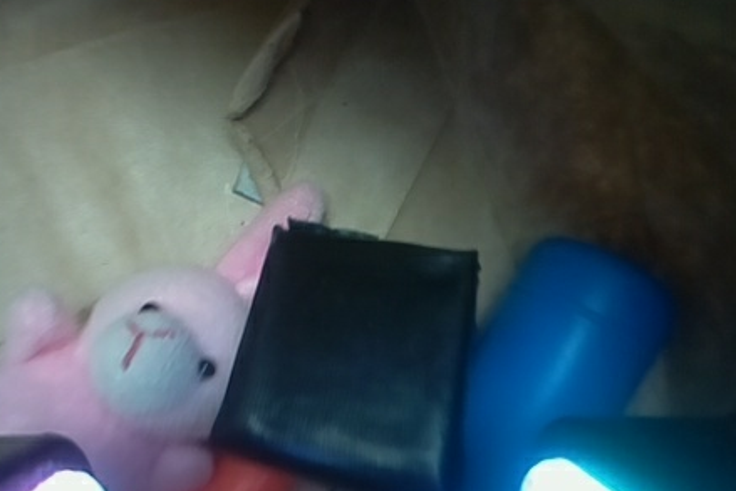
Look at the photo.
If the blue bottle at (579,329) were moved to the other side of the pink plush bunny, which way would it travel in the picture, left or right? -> left
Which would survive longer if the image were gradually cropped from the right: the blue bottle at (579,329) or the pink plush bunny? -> the pink plush bunny
